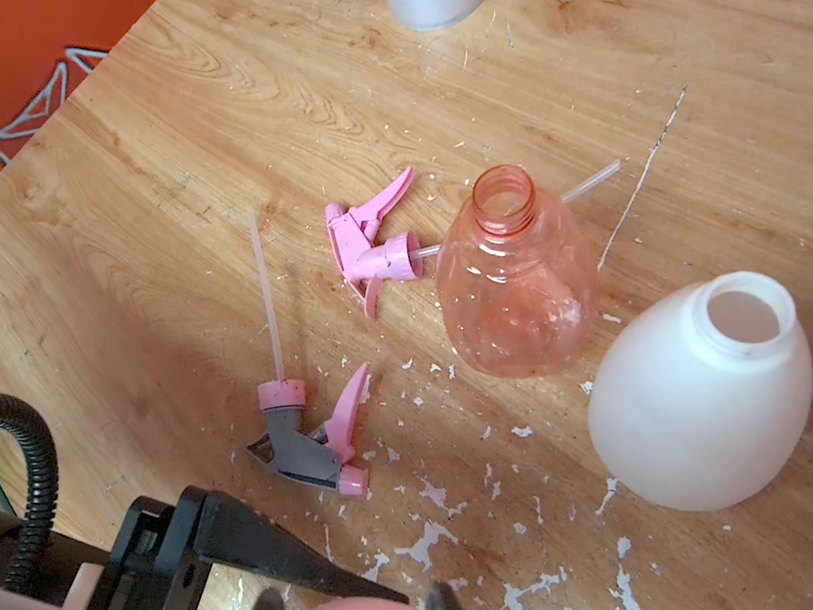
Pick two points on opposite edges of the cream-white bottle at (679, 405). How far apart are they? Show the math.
Real span ≈ 9.9 cm
Opposite edges: (591, 435), (811, 362)
Span in the image = sqrt((811 - 591)^2 + (435 - 362)^2) = 232 px
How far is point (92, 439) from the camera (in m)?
0.406
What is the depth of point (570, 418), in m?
0.309
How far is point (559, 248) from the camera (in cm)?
24.5
